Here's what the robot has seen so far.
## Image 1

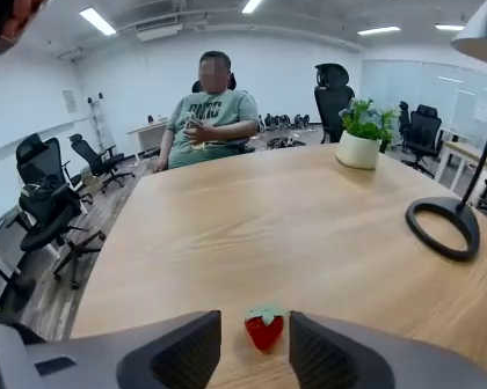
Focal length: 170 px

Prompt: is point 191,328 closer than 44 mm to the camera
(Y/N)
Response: N

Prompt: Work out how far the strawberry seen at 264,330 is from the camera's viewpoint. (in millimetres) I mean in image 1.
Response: about 114 mm

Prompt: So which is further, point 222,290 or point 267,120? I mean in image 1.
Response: point 267,120

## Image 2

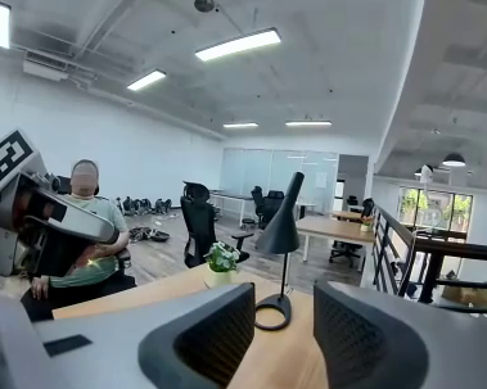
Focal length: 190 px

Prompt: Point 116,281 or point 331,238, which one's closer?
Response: point 116,281

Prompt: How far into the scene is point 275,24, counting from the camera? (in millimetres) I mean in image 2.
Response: about 2379 mm

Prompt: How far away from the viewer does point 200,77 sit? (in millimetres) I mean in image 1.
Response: about 1052 mm

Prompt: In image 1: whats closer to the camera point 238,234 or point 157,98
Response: point 238,234

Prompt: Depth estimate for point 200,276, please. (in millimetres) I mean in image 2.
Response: about 900 mm

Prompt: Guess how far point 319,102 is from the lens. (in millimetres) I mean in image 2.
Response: about 4667 mm

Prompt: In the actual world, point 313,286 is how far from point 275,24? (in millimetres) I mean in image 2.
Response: about 3836 mm

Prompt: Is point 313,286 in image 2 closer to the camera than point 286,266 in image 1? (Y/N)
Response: N

